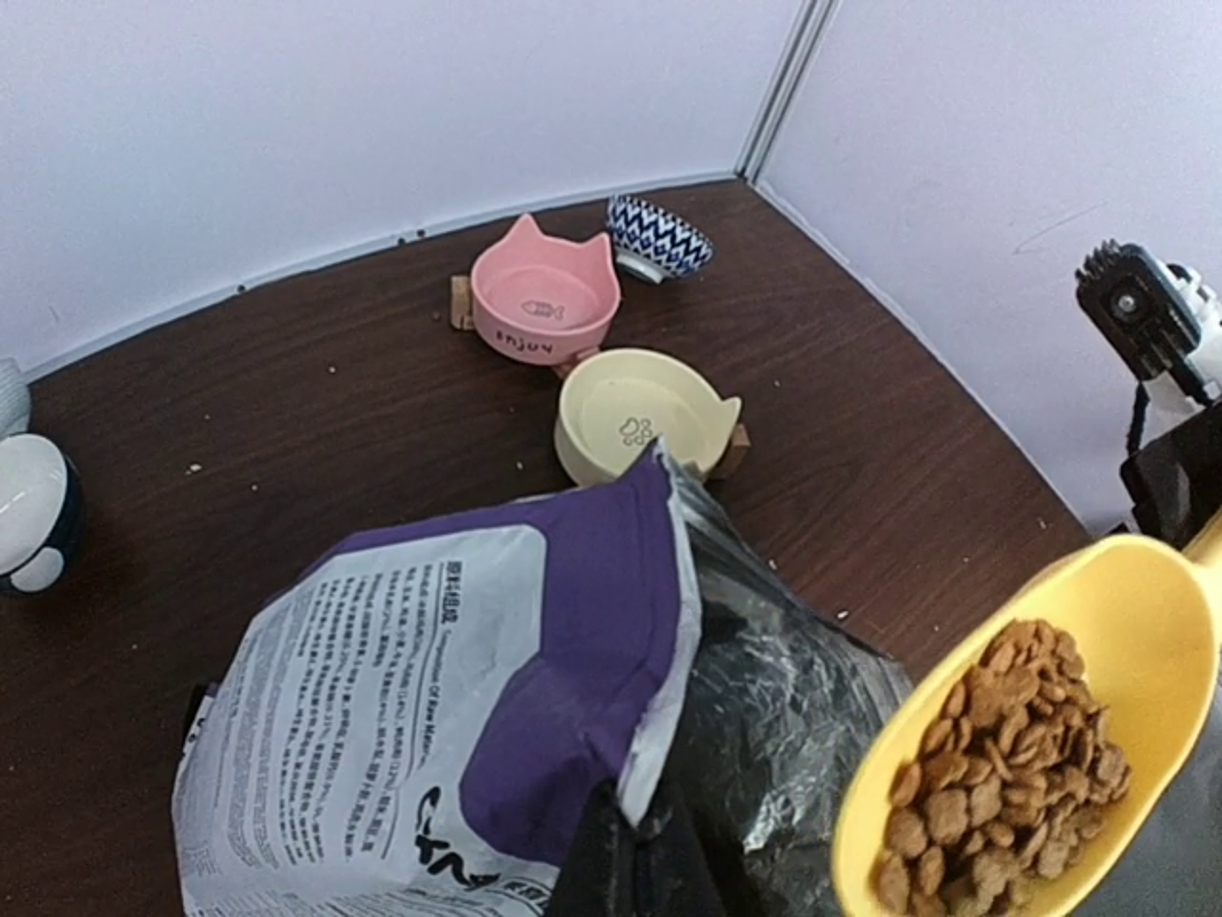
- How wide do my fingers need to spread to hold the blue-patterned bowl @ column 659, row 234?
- 10 centimeters
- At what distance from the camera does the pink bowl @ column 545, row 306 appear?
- 54 centimeters
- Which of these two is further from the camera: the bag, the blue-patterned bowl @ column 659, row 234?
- the blue-patterned bowl
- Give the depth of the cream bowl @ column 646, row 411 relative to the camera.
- 50 centimeters
